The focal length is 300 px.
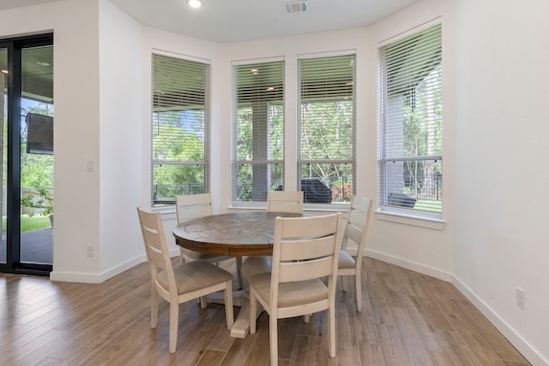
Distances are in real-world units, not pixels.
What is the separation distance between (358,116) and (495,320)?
8.77 ft

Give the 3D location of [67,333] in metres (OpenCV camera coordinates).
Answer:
(-1.50, 1.09, 2.17)

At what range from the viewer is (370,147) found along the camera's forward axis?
160 inches

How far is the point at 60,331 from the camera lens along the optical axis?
221 centimetres

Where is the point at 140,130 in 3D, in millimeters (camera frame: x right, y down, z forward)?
(-1739, -679, 3863)

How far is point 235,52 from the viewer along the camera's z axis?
443 cm

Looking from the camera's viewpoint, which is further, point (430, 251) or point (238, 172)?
point (238, 172)

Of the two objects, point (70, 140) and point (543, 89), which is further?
point (70, 140)

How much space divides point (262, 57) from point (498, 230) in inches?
139

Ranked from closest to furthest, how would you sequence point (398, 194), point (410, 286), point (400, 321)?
point (400, 321) → point (410, 286) → point (398, 194)

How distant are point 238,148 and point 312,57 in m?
1.69

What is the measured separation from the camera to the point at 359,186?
4120 mm

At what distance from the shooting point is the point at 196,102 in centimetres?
437

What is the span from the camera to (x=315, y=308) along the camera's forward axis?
1.84 meters

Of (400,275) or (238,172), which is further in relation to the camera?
(238,172)

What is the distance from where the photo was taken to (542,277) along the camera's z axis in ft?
6.00

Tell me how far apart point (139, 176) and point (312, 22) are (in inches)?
117

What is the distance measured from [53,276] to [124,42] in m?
2.77

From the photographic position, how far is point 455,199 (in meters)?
3.12

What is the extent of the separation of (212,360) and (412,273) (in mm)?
2522

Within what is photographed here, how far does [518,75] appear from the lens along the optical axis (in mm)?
2041

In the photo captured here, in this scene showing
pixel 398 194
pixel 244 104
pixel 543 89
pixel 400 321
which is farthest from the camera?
pixel 244 104

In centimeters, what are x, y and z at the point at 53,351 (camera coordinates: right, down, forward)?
(-145, 110, 196)
